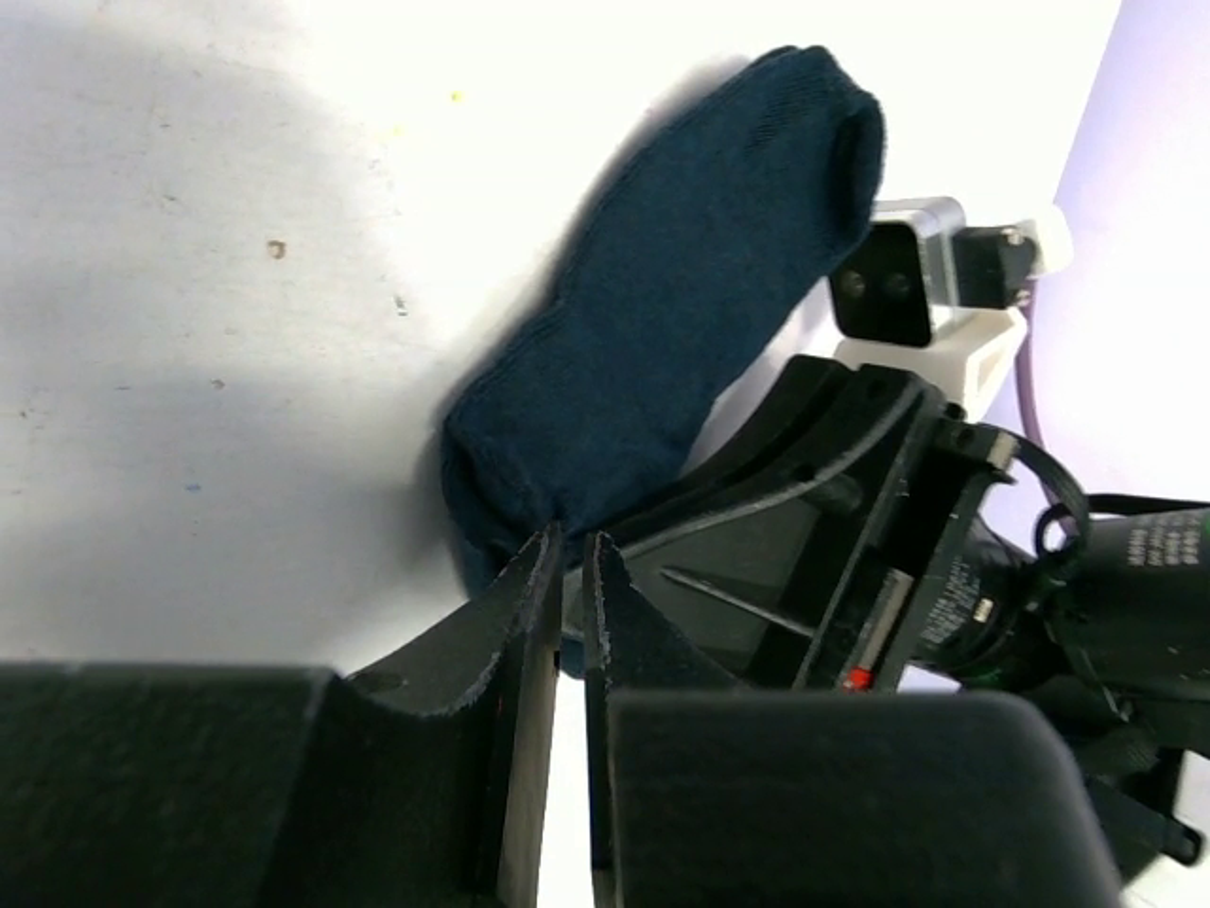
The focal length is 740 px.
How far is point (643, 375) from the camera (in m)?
0.192
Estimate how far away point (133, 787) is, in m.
0.031
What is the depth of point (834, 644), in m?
0.202
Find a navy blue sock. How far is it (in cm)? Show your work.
Pixel: (745, 199)
Opposite edges: (463, 560), (842, 73)
Apparent span = √((842 − 463)² + (560 − 73)²) = 617 px
Real span ≈ 16.3 cm
Depth = focal length × real span ÷ apparent span = 740 × 16.3 ÷ 617 = 19.5 cm
